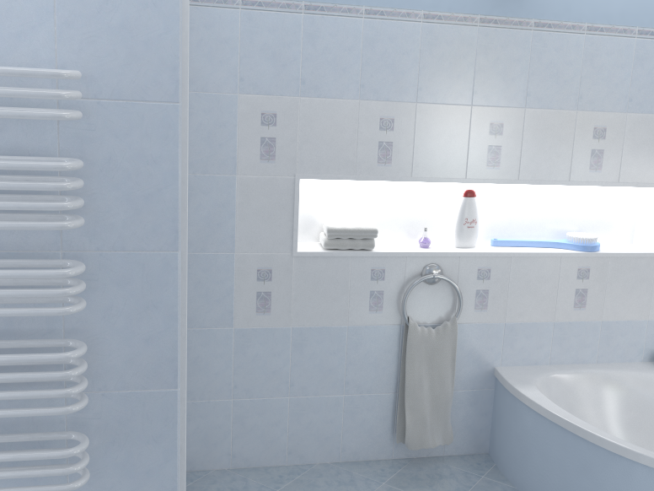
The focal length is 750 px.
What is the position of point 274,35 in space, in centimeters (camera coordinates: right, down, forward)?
(-21, -85, 304)

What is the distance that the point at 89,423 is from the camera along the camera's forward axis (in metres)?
1.77

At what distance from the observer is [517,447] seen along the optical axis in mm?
3318

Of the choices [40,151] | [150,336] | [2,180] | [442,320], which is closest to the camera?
[2,180]

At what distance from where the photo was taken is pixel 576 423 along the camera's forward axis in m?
2.97

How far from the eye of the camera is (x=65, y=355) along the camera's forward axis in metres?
1.59

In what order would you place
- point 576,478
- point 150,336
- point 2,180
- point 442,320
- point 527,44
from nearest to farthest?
1. point 2,180
2. point 150,336
3. point 576,478
4. point 527,44
5. point 442,320

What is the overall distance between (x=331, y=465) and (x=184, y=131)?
2.11 metres

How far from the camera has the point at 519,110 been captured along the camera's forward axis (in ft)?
10.8

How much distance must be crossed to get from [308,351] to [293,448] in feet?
1.54

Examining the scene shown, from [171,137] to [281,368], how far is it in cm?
187

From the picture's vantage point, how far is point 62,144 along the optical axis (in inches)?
63.8

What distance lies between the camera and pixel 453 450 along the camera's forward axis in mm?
3600

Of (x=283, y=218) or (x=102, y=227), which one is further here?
(x=283, y=218)

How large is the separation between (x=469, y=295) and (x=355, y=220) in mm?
634

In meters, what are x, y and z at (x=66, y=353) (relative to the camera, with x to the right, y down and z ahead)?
(-0.55, 0.22, 1.59)

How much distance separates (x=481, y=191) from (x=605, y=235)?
0.71 metres

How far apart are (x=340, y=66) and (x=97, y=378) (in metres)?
1.82

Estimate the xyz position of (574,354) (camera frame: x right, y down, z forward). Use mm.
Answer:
(1206, 532, 3607)

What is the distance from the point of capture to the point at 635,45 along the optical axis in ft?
10.9

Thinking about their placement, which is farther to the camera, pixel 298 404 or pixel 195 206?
pixel 298 404

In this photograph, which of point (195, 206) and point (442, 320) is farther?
point (442, 320)

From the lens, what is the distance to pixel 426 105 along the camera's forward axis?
126 inches
